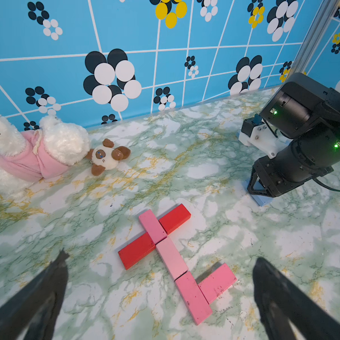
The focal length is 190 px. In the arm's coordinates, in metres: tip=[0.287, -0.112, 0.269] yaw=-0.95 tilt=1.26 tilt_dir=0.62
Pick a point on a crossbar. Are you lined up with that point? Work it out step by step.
Crossbar: pixel (175, 219)
Spot straight below the gripper: (153, 331)
Offset right in the picture ≈ 0.042 m
Offset up in the picture ≈ 0.160 m
Picture right, in the arm's axes = (cos(yaw), sin(yaw)) = (cos(-0.95), sin(-0.95)) = (0.582, -0.813)
Picture up, in the arm's axes = (-sin(yaw), cos(yaw)) = (0.813, 0.582)
Move = offset right × picture right + offset up × picture up = 0.042 × (0.582, -0.813) + 0.160 × (0.813, 0.582) = (0.155, 0.059) m
Goal = tip + move = (0.287, -0.112) + (0.155, 0.059) = (0.442, -0.053) m
Distance to move = √(0.155² + 0.059²) = 0.166 m
Lined up (within 0.02 m)? 0.166 ≥ 0.02, so no
